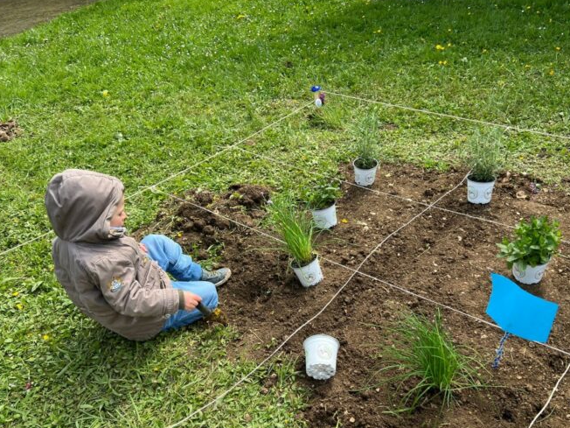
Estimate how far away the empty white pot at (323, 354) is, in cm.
240.4
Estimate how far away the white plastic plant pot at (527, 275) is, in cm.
270.3
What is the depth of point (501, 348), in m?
2.299
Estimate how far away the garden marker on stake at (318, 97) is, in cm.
436.5
